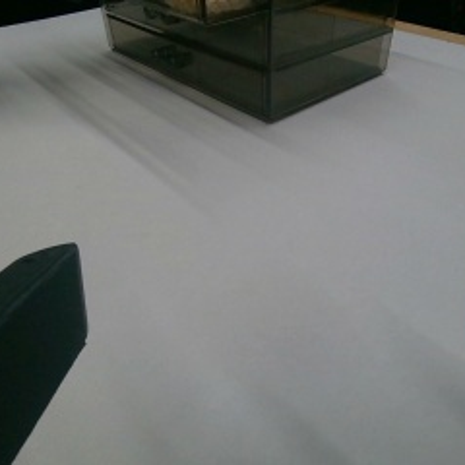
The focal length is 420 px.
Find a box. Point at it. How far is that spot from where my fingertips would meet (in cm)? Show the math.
Where the fingertips would meet: pixel (274, 256), depth ≈ 11.2 cm
Box: pixel (268, 53), depth ≈ 25.8 cm
Forward = object depth - fingertip depth = 25.8 - 11.2 = 14.6 cm
Right of the fingertips ≈ 0.8 cm
Down from the fingertips ≈ -11.6 cm
Straight-line distance = √(forward² + right² + down²) = √(14.6² + 0.8² + (-11.6)²) = 18.7 cm
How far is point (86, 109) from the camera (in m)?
0.319
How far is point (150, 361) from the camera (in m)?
0.150
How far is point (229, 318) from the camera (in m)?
0.163
